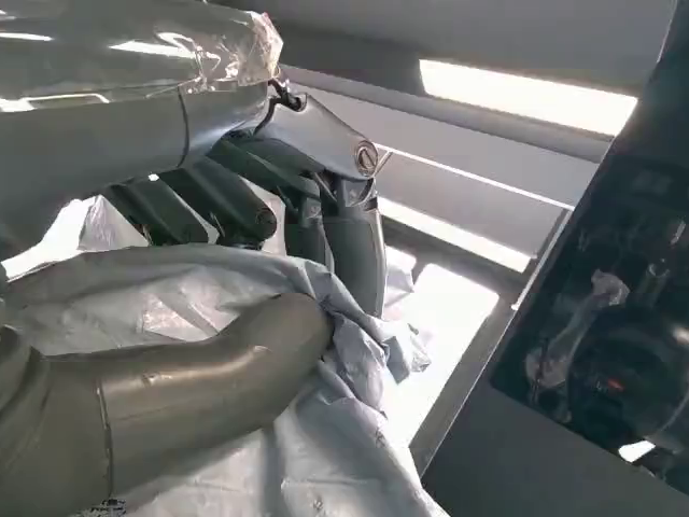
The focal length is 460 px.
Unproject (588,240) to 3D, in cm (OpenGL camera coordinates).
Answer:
(20.0, 1.5, -38.3)

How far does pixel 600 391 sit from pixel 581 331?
47 mm

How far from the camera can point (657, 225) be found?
1.201 feet

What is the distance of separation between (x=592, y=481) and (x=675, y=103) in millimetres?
343

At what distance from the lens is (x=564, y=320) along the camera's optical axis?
35.2 cm

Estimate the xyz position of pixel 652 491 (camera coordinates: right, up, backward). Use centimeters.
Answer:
(17.9, -13.6, -26.9)

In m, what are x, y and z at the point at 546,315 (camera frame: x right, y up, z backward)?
(0.157, -0.044, -0.362)

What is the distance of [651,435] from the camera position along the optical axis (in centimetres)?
28.5

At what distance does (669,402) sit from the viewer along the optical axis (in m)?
0.29

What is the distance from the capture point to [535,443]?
0.31 m

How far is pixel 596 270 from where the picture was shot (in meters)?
0.36

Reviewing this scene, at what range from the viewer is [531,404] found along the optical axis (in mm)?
324

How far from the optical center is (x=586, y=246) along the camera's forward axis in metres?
0.38

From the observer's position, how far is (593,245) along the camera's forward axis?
37.9cm
